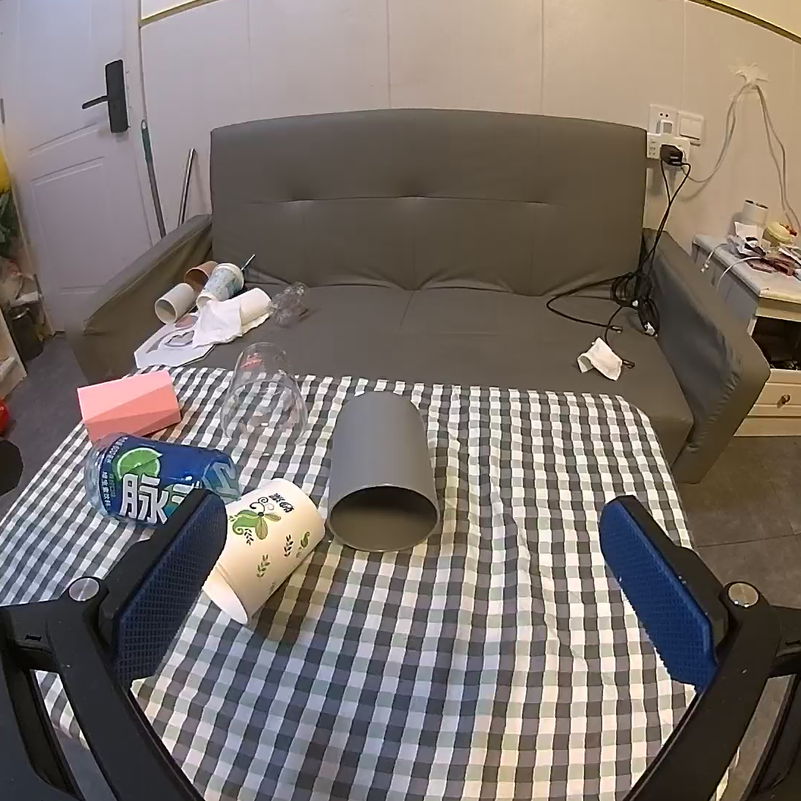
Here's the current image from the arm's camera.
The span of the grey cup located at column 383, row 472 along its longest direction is 11.3 cm.
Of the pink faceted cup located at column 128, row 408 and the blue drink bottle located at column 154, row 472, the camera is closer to the blue drink bottle.
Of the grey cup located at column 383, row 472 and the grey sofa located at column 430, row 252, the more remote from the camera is the grey sofa.
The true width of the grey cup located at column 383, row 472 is 6.7 cm.
